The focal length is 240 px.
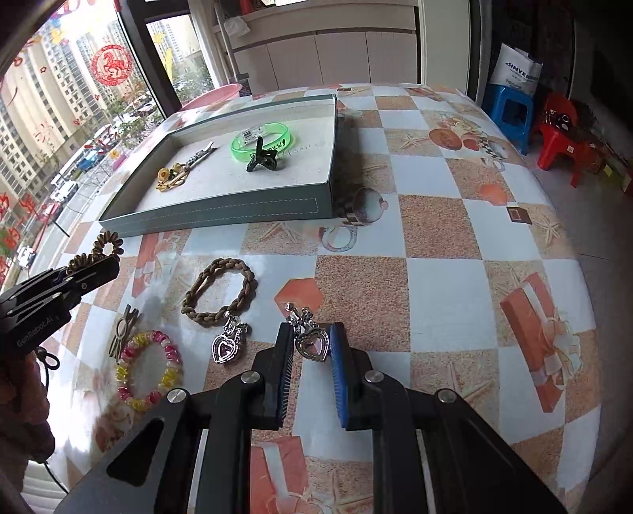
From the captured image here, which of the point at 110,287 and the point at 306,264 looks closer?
the point at 306,264

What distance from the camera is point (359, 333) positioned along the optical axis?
141 millimetres

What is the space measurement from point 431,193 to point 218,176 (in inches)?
8.89

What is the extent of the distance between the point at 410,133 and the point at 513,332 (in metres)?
0.245

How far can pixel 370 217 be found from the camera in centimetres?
18.6

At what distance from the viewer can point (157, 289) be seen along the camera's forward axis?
0.187 m

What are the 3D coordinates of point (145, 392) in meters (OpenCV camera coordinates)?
(-0.127, 0.094, 0.138)

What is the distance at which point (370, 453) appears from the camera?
4.03 inches

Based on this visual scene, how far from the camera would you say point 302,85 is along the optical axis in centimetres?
119.9

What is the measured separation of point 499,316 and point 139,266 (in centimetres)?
31.6

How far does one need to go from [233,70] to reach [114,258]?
62.96 inches

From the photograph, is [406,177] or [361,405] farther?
[406,177]

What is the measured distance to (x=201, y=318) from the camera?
0.516 feet

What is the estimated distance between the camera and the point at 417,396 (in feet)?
0.215

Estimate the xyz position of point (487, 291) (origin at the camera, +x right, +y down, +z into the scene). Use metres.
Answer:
(0.123, 0.015, 0.136)

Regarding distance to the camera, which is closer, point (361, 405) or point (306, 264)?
point (361, 405)

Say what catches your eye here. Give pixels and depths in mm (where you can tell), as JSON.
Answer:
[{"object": "tabletop", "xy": [435, 285], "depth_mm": 147}, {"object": "heart-shaped earring", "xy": [313, 342], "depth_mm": 132}, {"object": "braided brown bracelet", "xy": [220, 293]}]

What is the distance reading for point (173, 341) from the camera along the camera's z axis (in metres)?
0.158
